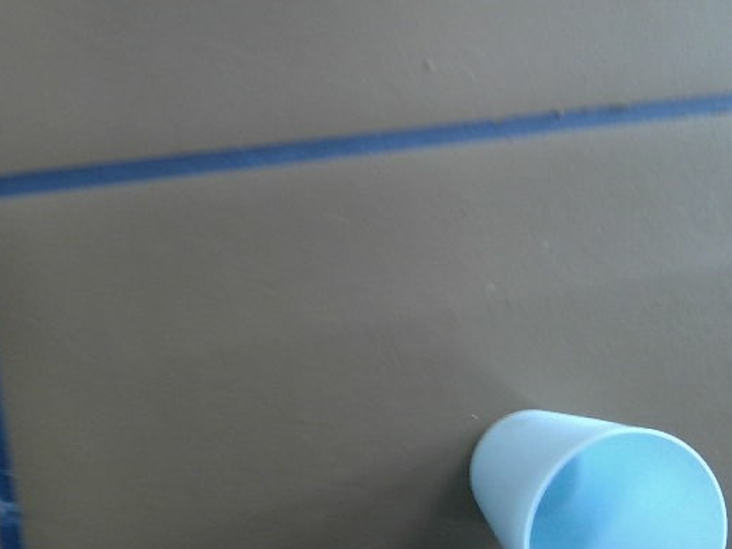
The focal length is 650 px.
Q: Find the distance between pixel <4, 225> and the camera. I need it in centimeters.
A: 27 centimetres.
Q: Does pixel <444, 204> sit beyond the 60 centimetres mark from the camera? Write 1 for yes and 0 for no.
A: 0
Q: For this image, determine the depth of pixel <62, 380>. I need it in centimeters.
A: 27 centimetres.
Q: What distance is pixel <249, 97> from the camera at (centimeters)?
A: 29 centimetres.
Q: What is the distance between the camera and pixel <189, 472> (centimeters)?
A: 28 centimetres.
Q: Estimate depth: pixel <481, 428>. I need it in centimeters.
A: 30 centimetres.
